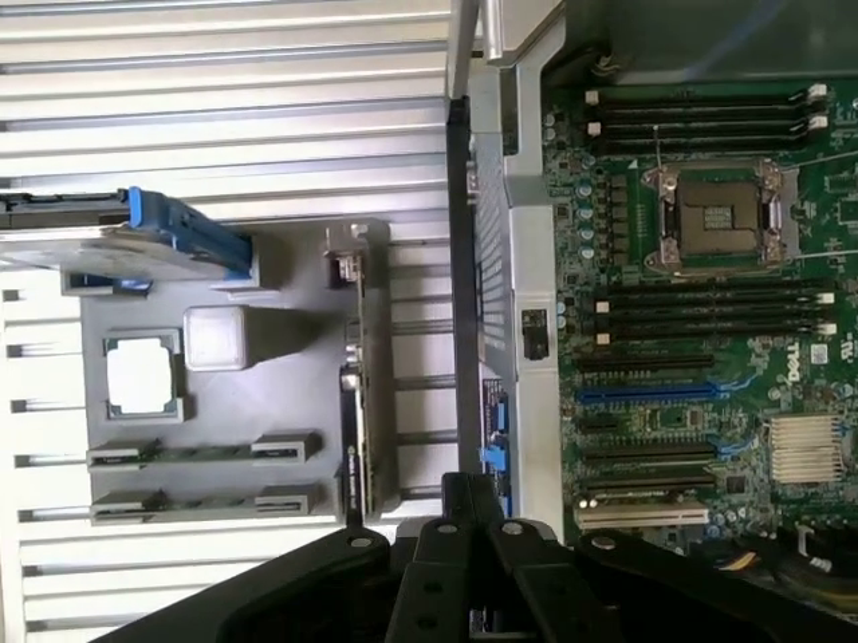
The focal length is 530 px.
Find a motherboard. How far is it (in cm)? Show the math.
Location: (704, 200)
Edge pixels: (700, 86), (700, 553)
Apparent size = 553 - 86 = 467 px
True size: about 31.4 cm
Distance = focal length * true size / apparent size = 530 * 31.4 / 467 = 35.6 cm
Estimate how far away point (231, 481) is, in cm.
36.9
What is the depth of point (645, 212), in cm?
35.3
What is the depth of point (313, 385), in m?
0.369
